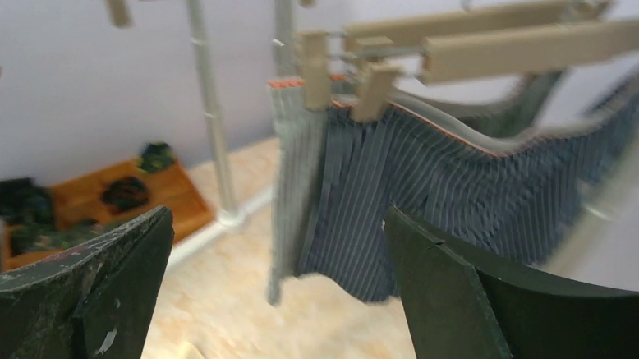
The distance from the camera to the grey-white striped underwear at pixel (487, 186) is 285 millimetres.
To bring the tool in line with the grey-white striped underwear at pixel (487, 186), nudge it right.
